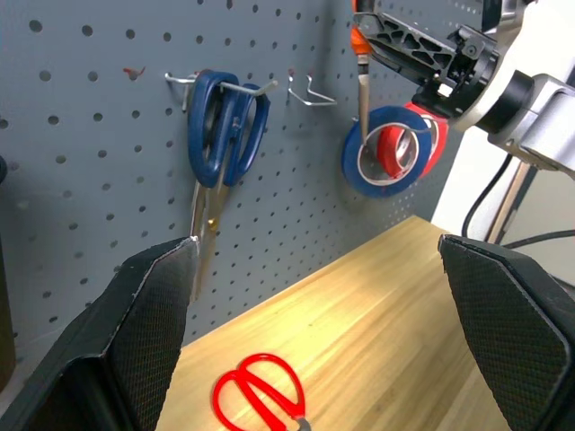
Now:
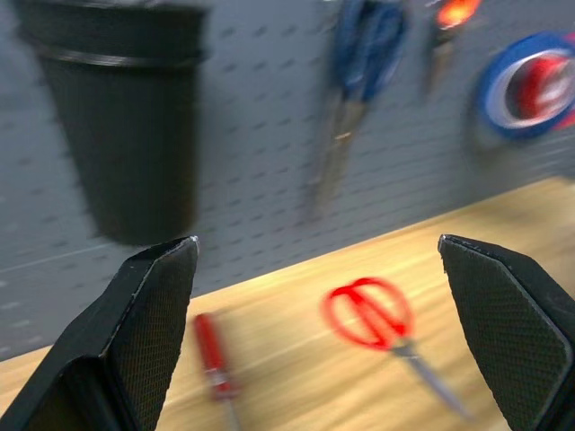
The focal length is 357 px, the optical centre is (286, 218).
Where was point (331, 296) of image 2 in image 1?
[220, 385]
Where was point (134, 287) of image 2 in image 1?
on the gripper
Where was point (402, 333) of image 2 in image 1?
[293, 416]
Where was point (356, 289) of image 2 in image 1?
[244, 371]
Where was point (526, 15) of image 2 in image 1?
[368, 92]
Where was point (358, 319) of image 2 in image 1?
[249, 407]
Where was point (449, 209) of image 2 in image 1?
[328, 263]
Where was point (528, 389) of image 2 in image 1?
on the gripper
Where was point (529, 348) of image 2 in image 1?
on the gripper
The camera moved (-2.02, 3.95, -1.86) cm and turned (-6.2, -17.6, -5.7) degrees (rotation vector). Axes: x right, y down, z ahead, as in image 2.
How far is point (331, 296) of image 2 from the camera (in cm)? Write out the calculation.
Match in image 1: (220, 385)
Lens distortion: small
Corrected for the turn = (220, 385) rotated by (6.2, 17.6, 5.7) degrees = (317, 336)
Parallax in y = 336 - 296 = 40 px
Pixels from centre = 336 - 218 = 118 px
Depth = (focal length * move down - pixels from centre * move ahead) / parallax = (357 * 3.95 - 118 * (-1.86)) / 40 = (1410.15 - (-219.48)) / 40 = 1629.63 / 40 = 40.7 cm
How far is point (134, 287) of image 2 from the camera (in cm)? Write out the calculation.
Match in image 1: it moves with the camera, so can't triangulate
Estimated depth: about 6.8 cm
